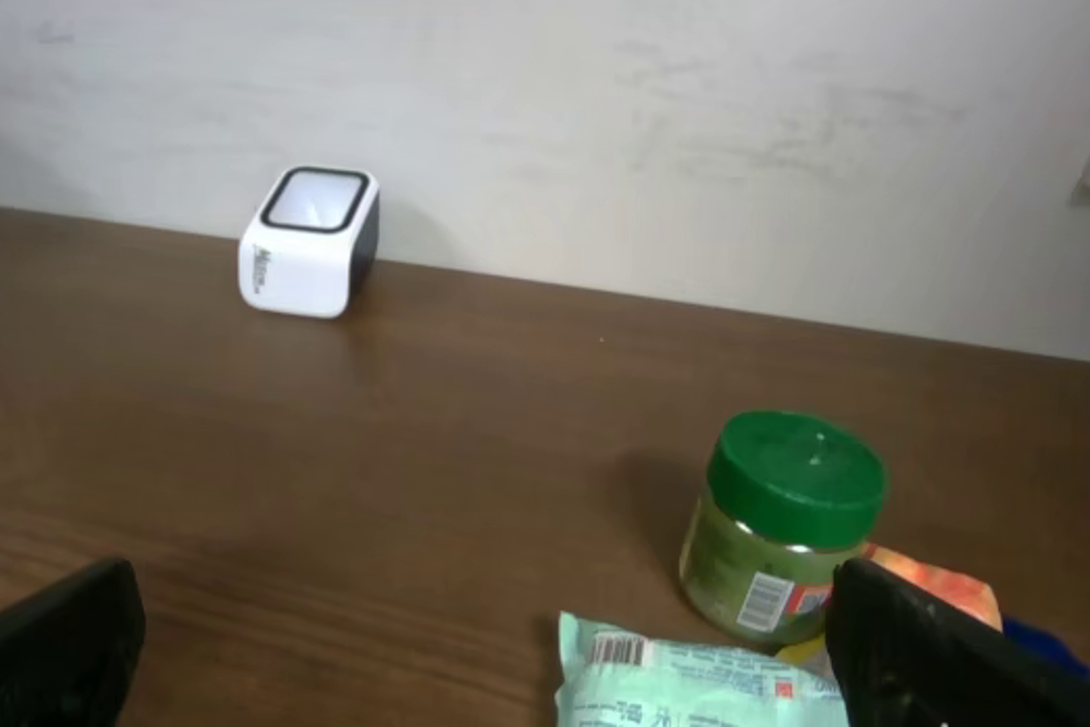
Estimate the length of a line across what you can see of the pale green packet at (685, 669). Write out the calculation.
True size ≈ 8.3 cm
Opposite edges: (563, 669), (799, 669)
Size in the image = 799 − 563 = 236 px
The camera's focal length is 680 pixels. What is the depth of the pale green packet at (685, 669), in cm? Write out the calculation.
Distance from the camera = focal length × true size ÷ size in the image = 680 × 8.3 ÷ 236 = 23.9 cm
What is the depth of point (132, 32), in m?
0.603
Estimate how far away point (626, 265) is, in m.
0.612
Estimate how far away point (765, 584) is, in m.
0.272
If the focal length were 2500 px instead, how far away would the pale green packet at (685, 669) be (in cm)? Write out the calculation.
Distance from the camera = focal length × true size ÷ size in the image = 2500 × 8.3 ÷ 236 = 87.9 cm
